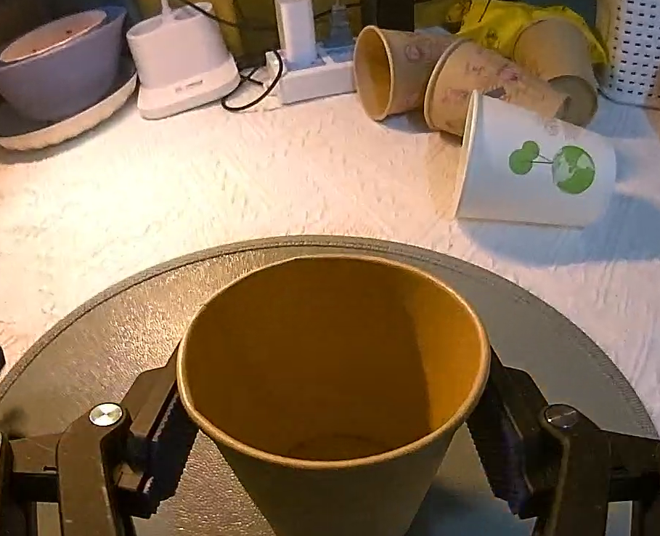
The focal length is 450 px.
**Question:** How far from the camera would you say the brown cup at <332, 387> is? Use centimetres. Reply in plain English.
**Answer:** The picture puts the brown cup at <332, 387> at a depth of 14.3 cm.

**Question:** So how far away from us is the point at <360, 93> in this picture? Use centimetres. Reply in plain English.
**Answer:** The camera sees the point at <360, 93> at a depth of 35.0 cm.

**Question:** What distance is there between the brown cup at <332, 387> and the round mat at <592, 359>? Use centimetres. Reply in plain English.
**Answer:** As the crow flies, the brown cup at <332, 387> to the round mat at <592, 359> is 12.1 cm.

